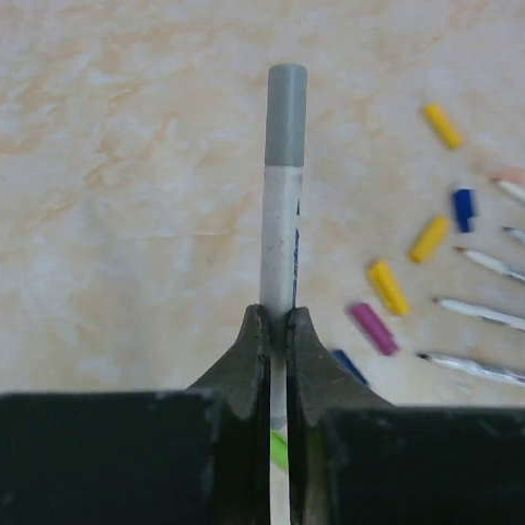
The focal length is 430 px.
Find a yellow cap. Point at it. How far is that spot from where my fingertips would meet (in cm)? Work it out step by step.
Where the fingertips would meet: pixel (282, 318), depth: about 14.9 cm
Yellow cap: pixel (380, 273), depth: about 30.3 cm
Ahead = object depth - fingertip depth = 30.3 - 14.9 = 15.4 cm
Right of the fingertips: about 7.0 cm
Down from the fingertips: about -1.1 cm
Total distance = sqrt(ahead^2 + right^2 + down^2) = sqrt(15.4^2 + 7.0^2 + (-1.1)^2) = 17.0 cm
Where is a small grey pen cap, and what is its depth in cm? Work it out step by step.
Location: (288, 79)
Edge pixels: (284, 165), (288, 63)
Apparent span = sqrt((288 - 284)^2 + (165 - 63)^2) = 102 px
Real span: about 2.9 cm
Depth = focal length * real span / apparent span = 430 * 2.9 / 102 = 12.2 cm
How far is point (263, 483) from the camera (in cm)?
6.2
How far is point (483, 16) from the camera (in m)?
0.404
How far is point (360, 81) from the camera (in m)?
0.355
